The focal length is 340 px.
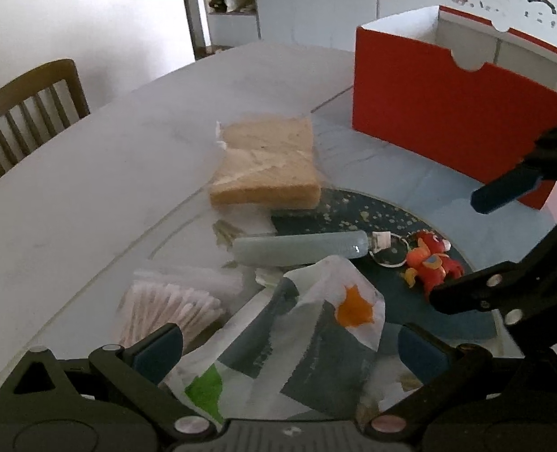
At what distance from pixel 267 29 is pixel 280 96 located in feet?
7.590

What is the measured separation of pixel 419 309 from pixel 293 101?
0.938ft

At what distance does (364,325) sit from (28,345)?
23.6 centimetres

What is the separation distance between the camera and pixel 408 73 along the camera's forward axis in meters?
0.251

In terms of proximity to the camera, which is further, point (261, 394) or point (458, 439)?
point (261, 394)

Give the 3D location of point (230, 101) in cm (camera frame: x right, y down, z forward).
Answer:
(-6.0, -15.4, 39.4)

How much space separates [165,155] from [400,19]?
30.1 centimetres

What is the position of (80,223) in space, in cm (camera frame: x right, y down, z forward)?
(-18.0, -0.5, 26.9)

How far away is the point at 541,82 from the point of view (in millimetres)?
345

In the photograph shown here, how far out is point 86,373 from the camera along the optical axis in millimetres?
79

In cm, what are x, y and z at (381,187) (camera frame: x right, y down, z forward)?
(8.4, -3.2, 26.7)

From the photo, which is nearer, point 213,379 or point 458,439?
point 458,439

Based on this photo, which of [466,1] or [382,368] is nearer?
[382,368]

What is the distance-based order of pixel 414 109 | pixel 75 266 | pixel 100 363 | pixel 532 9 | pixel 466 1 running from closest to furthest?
pixel 100 363 < pixel 75 266 < pixel 414 109 < pixel 532 9 < pixel 466 1

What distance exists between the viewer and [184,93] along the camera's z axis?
1.407 feet

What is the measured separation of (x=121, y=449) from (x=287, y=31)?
2.599m

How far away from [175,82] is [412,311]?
0.454 meters

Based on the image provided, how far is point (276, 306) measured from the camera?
0.464 feet

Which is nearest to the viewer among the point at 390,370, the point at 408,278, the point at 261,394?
the point at 261,394

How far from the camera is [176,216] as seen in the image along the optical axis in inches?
10.33

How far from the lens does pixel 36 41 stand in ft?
2.313

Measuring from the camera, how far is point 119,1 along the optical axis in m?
0.848

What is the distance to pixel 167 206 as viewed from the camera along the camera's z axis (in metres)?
0.272
